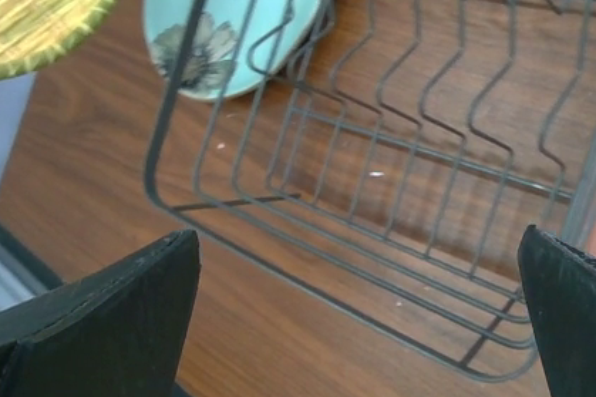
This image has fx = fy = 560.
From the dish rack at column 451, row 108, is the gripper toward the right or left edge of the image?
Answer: Left.
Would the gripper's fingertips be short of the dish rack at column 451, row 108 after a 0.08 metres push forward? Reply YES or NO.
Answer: YES.
